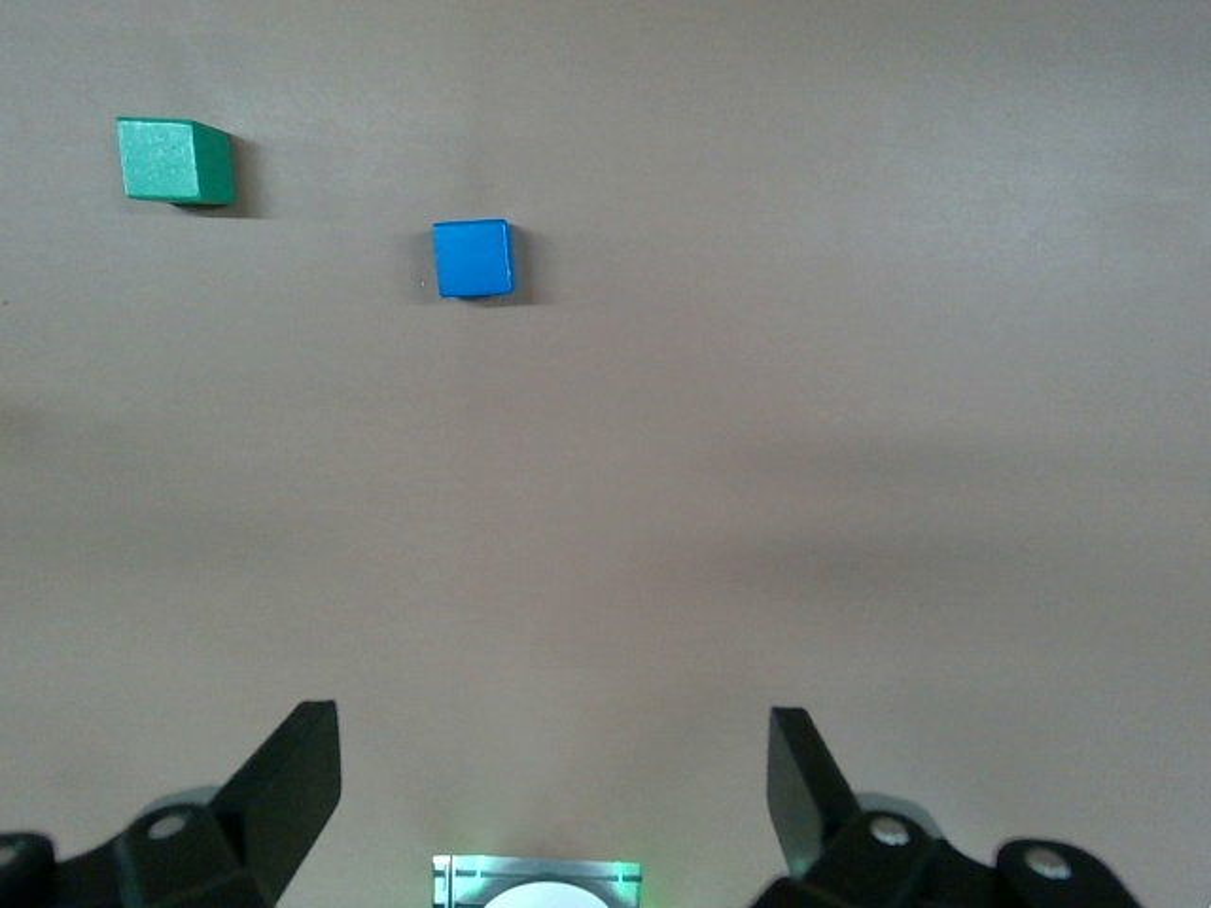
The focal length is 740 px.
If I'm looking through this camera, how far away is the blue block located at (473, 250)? Approximately 49.1 cm.
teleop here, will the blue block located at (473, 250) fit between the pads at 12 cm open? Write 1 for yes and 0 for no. 1
